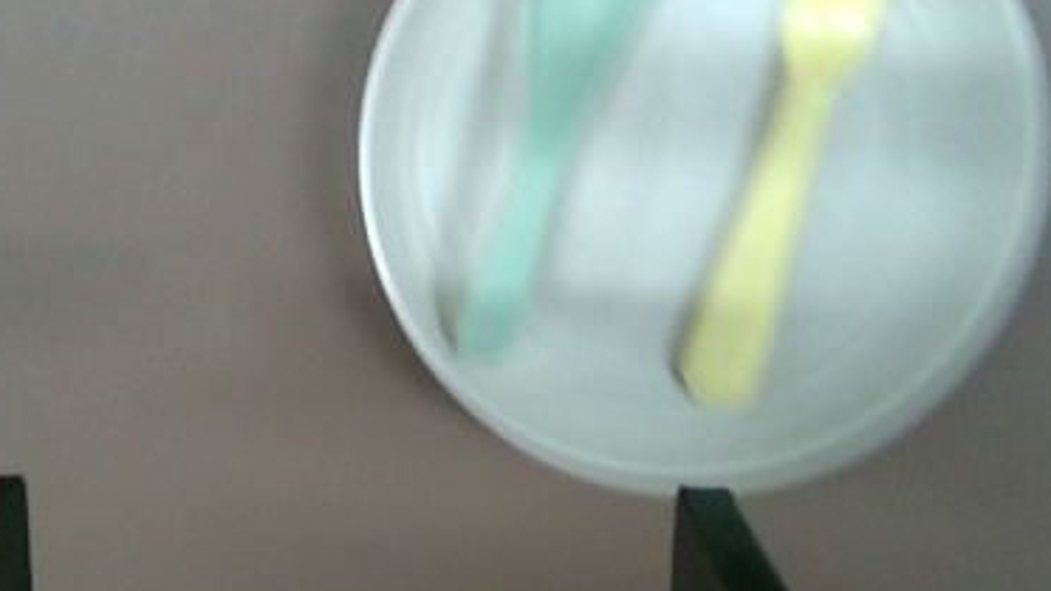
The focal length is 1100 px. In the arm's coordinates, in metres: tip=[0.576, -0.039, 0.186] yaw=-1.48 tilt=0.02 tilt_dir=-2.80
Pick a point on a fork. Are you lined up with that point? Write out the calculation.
Fork: at (829, 21)
Where the gripper would land: (385, 285)
Error right in the image ≈ 0.135 m
Error up in the image ≈ 0.075 m
Image right, in the arm's axes = (cos(yaw), sin(yaw)) = (cos(-1.48), sin(-1.48)) = (0.091, -0.996)
Image up, in the arm's axes = (-sin(yaw), cos(yaw)) = (0.996, 0.091)
Move = error right × image right + error up × image up = 0.135 × (0.091, -0.996) + 0.075 × (0.996, 0.091) = (0.087, -0.128) m
Goal = tip + move = (0.576, -0.039) + (0.087, -0.128) = (0.663, -0.167) m
Length of the move = √(0.087² + (-0.128)²) = 0.155 m
Lined up (within 0.02 m)? 0.155 ≥ 0.02, so no
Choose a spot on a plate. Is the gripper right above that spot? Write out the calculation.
Plate: at (925, 219)
Where the gripper would land: (385, 285)
Error right in the image ≈ 0.169 m
Error up in the image ≈ 0.013 m
Image right, in the arm's axes = (cos(yaw), sin(yaw)) = (cos(-1.48), sin(-1.48)) = (0.091, -0.996)
Image up, in the arm's axes = (-sin(yaw), cos(yaw)) = (0.996, 0.091)
Move = error right × image right + error up × image up = 0.169 × (0.091, -0.996) + 0.013 × (0.996, 0.091) = (0.028, -0.167) m
Goal = tip + move = (0.576, -0.039) + (0.028, -0.167) = (0.604, -0.206) m
Length of the move = √(0.028² + (-0.167)²) = 0.169 m
Lined up (within 0.02 m)? 0.169 ≥ 0.02, so no
